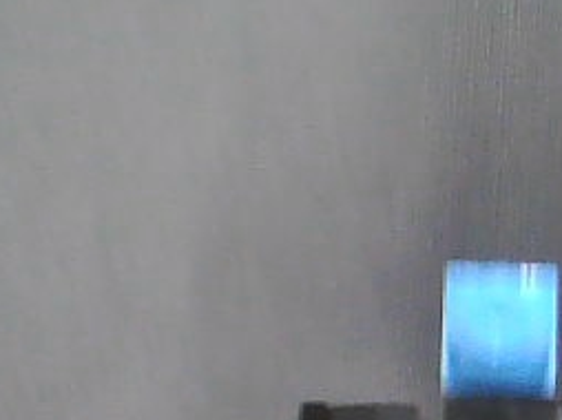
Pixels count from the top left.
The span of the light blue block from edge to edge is 0.012 meters.
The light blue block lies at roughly 0.116 meters from the camera.
